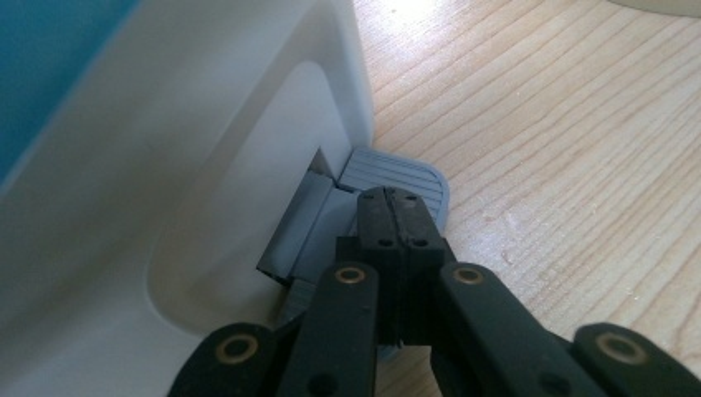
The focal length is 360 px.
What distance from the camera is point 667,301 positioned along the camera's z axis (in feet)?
0.34

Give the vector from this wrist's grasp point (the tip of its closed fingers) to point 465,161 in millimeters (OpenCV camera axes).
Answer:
(34, -22, 22)

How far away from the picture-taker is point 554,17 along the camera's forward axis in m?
0.16

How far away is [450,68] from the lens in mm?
158

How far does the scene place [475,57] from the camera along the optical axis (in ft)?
0.52

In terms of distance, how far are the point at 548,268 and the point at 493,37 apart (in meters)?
0.11

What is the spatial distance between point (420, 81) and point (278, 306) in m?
0.11

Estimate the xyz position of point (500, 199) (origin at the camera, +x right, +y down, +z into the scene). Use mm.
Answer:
(53, 0, 126)

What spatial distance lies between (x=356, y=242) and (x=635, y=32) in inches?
5.96

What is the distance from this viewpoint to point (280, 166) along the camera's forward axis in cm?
9.2

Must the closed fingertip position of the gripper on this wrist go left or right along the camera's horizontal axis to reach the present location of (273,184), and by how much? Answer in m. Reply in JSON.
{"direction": "left", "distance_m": 0.029}

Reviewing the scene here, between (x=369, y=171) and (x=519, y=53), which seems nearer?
(x=369, y=171)

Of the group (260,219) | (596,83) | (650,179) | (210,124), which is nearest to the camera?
(210,124)

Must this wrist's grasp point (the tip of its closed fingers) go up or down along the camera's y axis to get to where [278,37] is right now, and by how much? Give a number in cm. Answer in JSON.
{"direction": "up", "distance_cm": 3.9}

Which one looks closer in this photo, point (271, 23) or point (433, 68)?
point (271, 23)

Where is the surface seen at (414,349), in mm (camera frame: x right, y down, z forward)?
(18, 42, 99)

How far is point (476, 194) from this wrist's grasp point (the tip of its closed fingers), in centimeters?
4.0

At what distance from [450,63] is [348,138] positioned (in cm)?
6.8

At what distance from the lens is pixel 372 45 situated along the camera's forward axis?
0.576 feet

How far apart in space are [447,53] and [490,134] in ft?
0.16

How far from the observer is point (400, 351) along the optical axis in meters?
0.10

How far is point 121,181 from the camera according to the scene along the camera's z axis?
0.159ft

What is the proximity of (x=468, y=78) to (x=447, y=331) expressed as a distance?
11.8 cm

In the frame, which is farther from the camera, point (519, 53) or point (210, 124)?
point (519, 53)

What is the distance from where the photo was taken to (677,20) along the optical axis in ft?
0.47

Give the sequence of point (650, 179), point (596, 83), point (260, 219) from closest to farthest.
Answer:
1. point (260, 219)
2. point (650, 179)
3. point (596, 83)

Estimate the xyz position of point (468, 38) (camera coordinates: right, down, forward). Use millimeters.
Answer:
(54, -73, 163)
